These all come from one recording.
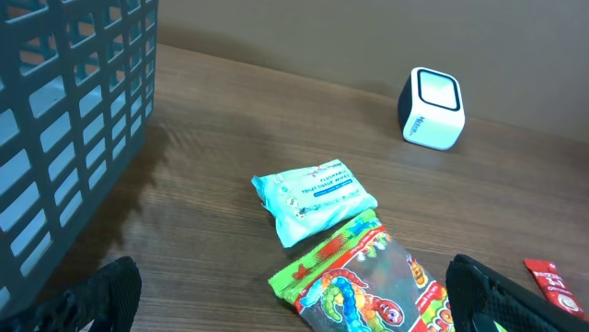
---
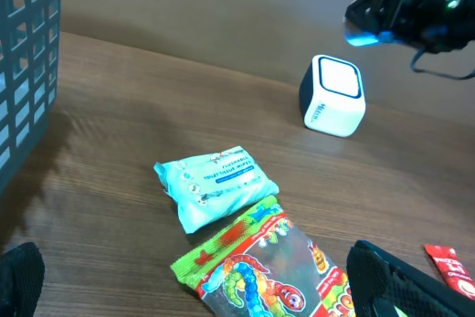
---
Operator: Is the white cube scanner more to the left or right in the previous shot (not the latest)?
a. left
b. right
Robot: b
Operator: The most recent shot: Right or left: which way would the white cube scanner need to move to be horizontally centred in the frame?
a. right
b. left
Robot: b
